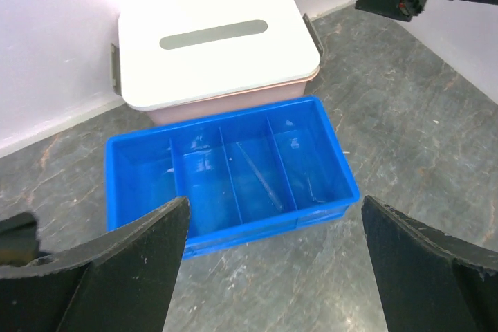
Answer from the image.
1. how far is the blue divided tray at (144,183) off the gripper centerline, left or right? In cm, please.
22.9 cm to the left.
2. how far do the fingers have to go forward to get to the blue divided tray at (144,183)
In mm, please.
224 mm.
